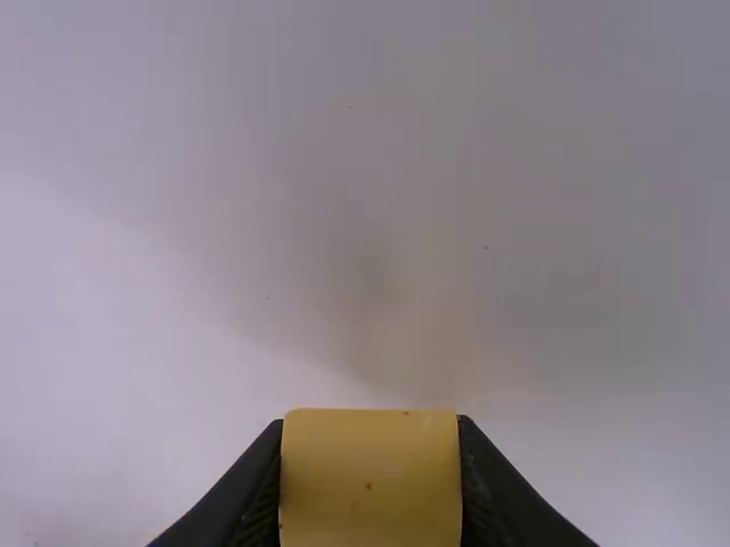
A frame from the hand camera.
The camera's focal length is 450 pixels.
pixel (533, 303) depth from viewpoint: 0.102 meters
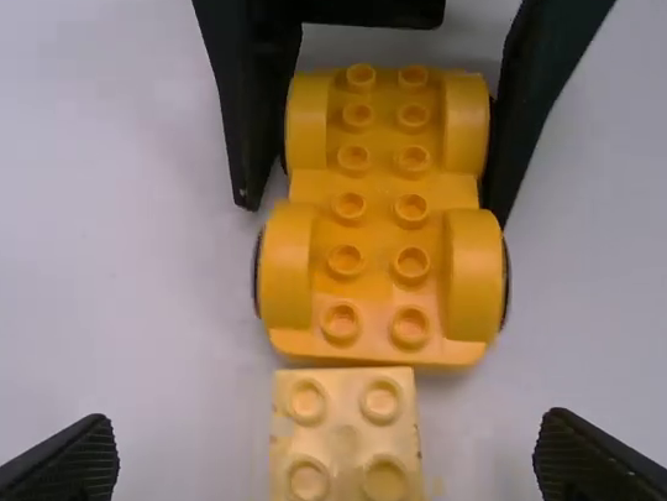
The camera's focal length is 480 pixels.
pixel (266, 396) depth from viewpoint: 0.126 meters
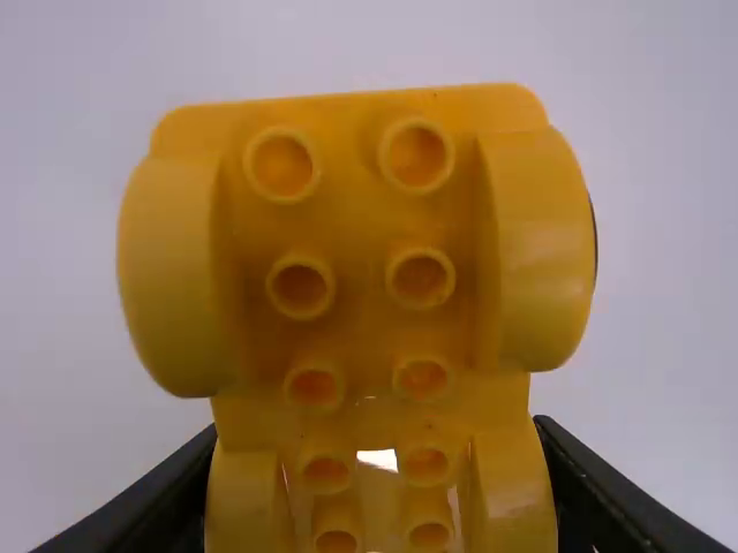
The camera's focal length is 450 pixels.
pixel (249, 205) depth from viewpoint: 0.064 meters
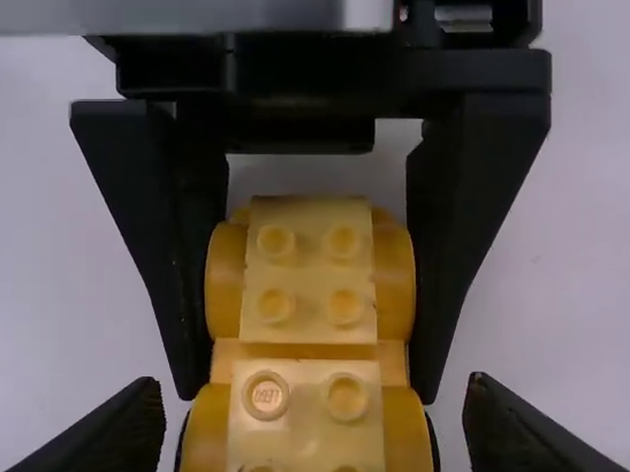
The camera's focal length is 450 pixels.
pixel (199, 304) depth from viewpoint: 0.112 meters
